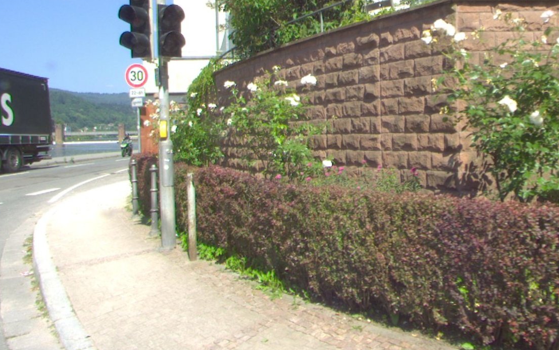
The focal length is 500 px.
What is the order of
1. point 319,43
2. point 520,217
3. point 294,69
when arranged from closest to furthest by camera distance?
point 520,217
point 319,43
point 294,69

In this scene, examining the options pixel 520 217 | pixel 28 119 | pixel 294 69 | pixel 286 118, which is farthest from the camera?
pixel 28 119

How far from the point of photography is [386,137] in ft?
17.2

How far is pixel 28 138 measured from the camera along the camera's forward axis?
22.4 meters

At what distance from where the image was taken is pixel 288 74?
22.5ft

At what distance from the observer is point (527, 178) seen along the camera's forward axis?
3.00 metres

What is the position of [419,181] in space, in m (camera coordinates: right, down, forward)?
(1.15, 0.06, 3.95)

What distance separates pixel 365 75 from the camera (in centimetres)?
544

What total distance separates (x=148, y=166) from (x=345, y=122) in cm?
331

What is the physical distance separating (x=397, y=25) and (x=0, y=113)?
1977 cm

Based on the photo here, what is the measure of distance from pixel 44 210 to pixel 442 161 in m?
8.82

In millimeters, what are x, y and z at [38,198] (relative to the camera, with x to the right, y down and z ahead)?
(-5476, 478, 12565)

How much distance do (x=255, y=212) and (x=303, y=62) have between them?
2.58 m

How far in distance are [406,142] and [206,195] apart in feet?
7.18

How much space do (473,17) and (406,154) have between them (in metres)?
1.45

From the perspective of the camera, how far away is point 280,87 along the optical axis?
7166mm

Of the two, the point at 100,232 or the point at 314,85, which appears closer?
the point at 314,85

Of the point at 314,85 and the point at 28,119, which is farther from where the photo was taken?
the point at 28,119

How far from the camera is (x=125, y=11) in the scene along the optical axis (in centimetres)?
565

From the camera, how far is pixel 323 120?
20.4 feet

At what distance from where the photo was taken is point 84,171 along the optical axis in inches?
813

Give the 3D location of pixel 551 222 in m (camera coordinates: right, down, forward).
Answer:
(2.54, 0.44, 4.36)
